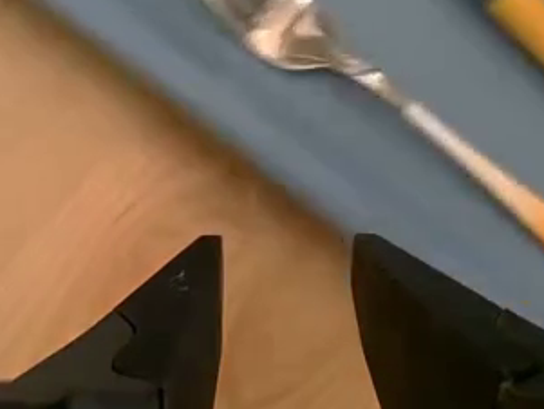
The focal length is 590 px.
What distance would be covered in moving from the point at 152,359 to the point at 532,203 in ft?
0.448

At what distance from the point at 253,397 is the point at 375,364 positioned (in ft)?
0.215

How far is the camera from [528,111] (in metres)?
0.173

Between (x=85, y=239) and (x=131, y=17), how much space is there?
0.189 feet

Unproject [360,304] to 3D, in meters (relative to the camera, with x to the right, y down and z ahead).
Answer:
(0.015, 0.017, 0.101)

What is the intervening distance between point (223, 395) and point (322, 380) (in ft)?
0.087

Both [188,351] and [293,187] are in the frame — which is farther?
[293,187]

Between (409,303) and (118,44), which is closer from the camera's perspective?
(409,303)

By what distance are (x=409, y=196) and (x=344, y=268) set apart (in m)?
0.027

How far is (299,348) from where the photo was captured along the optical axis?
0.156m

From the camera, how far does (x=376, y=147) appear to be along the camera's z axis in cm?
16.3

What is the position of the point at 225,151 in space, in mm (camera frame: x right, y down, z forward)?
(-13, -15, 157)

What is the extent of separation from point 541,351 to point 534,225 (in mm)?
111

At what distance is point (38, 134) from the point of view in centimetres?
14.6

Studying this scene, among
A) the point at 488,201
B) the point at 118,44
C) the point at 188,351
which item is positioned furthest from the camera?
the point at 488,201

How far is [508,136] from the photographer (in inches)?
6.75

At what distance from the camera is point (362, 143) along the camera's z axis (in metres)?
0.162

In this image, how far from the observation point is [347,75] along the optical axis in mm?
162

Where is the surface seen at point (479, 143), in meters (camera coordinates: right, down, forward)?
(0.059, -0.017, 0.170)

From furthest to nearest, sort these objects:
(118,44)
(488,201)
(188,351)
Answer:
(488,201)
(118,44)
(188,351)

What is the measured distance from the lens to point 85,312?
145mm

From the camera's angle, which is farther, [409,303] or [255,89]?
[255,89]

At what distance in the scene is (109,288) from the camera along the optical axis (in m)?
0.147
